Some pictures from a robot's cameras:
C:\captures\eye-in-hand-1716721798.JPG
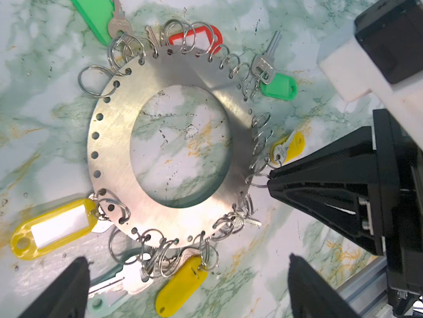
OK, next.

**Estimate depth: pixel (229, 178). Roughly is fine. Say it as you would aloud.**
twenty-two centimetres

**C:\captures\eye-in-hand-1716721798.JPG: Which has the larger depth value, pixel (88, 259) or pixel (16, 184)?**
pixel (88, 259)

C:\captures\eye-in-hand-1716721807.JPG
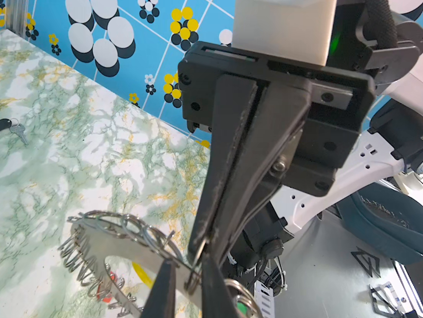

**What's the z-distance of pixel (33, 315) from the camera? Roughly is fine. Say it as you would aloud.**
thirty-three centimetres

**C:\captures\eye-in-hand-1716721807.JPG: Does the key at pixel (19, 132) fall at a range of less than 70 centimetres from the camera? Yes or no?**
yes

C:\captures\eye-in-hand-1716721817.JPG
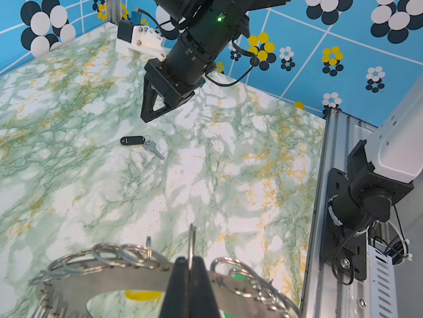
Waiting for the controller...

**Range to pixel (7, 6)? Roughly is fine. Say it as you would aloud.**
forty-eight centimetres

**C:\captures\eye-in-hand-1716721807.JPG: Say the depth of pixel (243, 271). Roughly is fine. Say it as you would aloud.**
fifty-two centimetres

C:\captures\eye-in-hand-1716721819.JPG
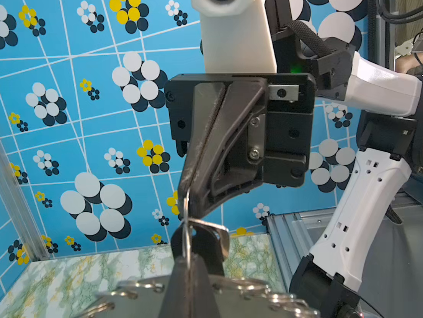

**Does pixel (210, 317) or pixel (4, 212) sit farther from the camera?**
pixel (4, 212)

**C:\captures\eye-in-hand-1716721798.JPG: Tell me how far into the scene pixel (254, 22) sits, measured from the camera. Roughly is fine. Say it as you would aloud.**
twenty-two centimetres

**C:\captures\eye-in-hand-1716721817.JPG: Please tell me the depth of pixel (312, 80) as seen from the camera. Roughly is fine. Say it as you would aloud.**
seventy centimetres

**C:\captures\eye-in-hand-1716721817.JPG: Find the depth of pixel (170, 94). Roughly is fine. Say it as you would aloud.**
thirty-three centimetres

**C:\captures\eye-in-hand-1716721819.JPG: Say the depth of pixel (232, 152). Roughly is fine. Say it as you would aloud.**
fifteen centimetres

